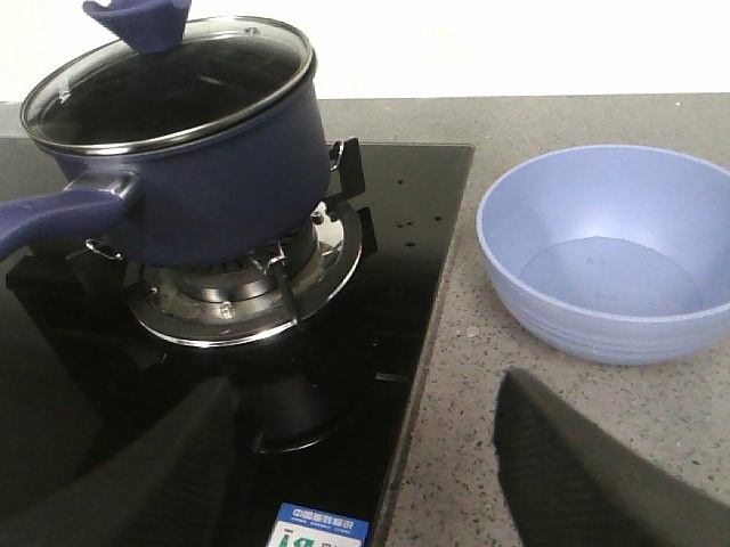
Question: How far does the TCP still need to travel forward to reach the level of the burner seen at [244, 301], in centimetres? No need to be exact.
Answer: 25 cm.

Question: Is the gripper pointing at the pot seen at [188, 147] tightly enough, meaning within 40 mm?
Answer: No.

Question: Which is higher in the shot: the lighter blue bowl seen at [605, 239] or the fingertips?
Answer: The lighter blue bowl seen at [605, 239].

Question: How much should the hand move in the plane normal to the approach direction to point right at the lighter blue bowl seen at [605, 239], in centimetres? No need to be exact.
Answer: Right 16 cm, down 5 cm.

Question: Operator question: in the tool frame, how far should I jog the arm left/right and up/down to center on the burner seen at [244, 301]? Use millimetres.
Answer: Left 82 mm, down 88 mm.

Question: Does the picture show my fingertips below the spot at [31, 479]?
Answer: No.

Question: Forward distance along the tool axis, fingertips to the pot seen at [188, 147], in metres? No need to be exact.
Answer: 0.18 m.

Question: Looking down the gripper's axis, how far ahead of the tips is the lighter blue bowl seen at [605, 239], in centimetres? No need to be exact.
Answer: 26 cm.

